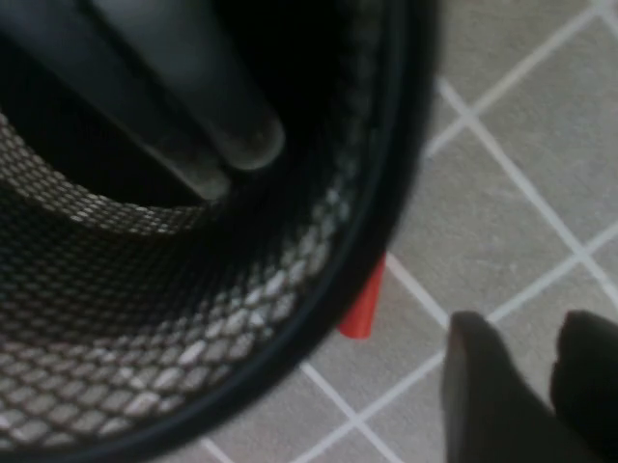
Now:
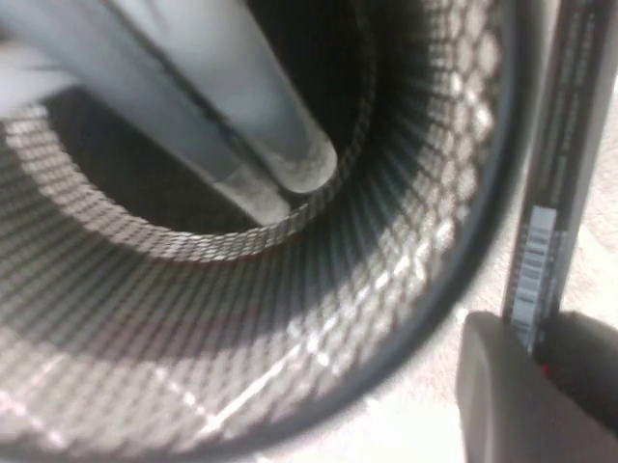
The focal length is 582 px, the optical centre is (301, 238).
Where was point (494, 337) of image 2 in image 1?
on the gripper
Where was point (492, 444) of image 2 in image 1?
on the gripper
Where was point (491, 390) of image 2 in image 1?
on the gripper
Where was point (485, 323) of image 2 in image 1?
on the gripper
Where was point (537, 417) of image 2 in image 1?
on the gripper
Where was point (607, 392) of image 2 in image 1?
on the gripper
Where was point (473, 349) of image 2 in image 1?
on the gripper
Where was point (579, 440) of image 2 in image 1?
on the gripper
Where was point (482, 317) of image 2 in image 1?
on the gripper
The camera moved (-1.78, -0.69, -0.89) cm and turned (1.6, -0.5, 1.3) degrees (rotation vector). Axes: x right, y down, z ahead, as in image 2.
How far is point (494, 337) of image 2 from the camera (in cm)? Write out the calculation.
In image 1: it moves with the camera, so can't triangulate
Depth ≈ 9.5 cm
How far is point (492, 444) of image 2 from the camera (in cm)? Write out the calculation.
In image 1: it moves with the camera, so can't triangulate
Depth ≈ 6.3 cm
